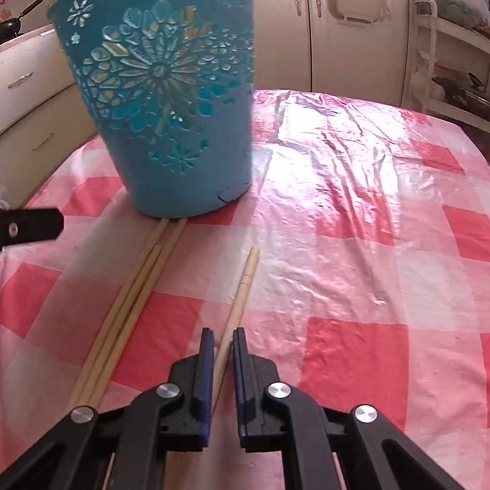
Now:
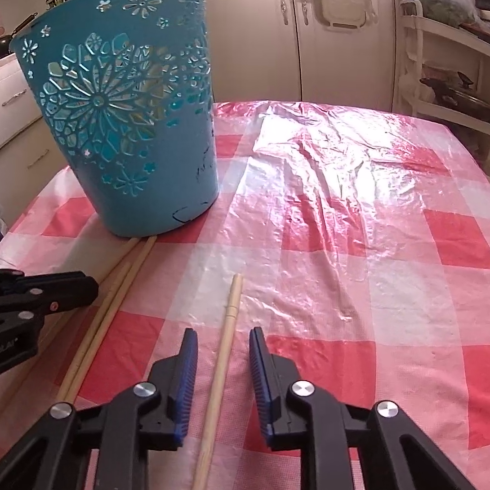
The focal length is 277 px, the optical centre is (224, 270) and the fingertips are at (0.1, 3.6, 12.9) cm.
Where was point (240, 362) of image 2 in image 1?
[284, 342]
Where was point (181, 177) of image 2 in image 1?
[229, 157]
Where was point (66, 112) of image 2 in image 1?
[118, 81]
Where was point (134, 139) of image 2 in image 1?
[192, 114]
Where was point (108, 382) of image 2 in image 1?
[144, 365]
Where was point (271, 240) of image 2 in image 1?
[305, 226]
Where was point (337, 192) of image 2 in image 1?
[364, 183]
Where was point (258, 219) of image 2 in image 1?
[291, 204]
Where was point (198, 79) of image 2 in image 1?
[250, 61]
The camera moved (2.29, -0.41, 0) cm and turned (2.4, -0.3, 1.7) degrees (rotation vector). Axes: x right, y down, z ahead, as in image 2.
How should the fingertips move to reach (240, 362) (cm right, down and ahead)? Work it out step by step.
In image 1: (284, 342)
Lens distortion: small
Corrected for the turn = (284, 342) rotated by (-2.4, 0.3, -1.7) degrees = (289, 353)
Parallax in x = 289 - 240 = 49 px
Pixels from centre = 289 - 224 = 65 px
Depth = (focal length * move right - pixels from centre * move ahead) / parallax = (277 * 2.29 - 65 * 0) / 49 = (634.33 - 0) / 49 = 634.33 / 49 = 12.9 cm
Right of the camera ≈ 0.8 cm
Down from the camera ≈ 4.5 cm
Offset = (right, down, depth) - fingertips = (0.8, 4.5, 12.9) - (0.1, 3.6, 12.9) = (0.7, 0.9, 0.0) cm
Between the fingers? yes
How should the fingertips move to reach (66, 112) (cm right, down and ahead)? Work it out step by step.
In image 1: (118, 81)
Lens distortion: too large to triangulate
Estimated depth ≈ 10.9 cm
Right of the camera ≈ -8.2 cm
Down from the camera ≈ -8.2 cm
Offset = (right, down, depth) - fingertips = (-8.2, -8.2, 10.9) - (0.1, 3.6, 12.9) = (-8.3, -11.8, -2.0) cm
Between the fingers? no
